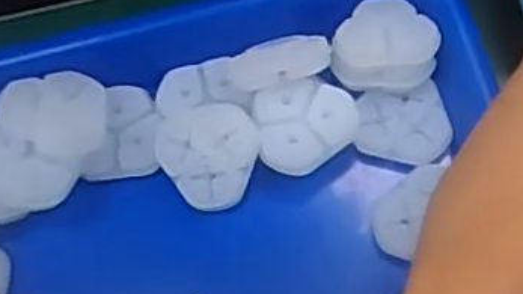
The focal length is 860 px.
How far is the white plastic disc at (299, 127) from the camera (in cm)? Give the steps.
Edge pixels: (253, 117), (360, 117)
Physical size ≈ 3.8 cm
Apparent size = 360 − 253 = 107 px
Depth = focal length × physical size ÷ apparent size = 860 × 3.8 ÷ 107 = 30.5 cm
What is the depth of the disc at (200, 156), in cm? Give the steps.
Edge pixels: (206, 103), (206, 211)
Physical size ≈ 3.8 cm
Apparent size = 211 − 103 = 108 px
Depth = focal length × physical size ÷ apparent size = 860 × 3.8 ÷ 108 = 30.3 cm
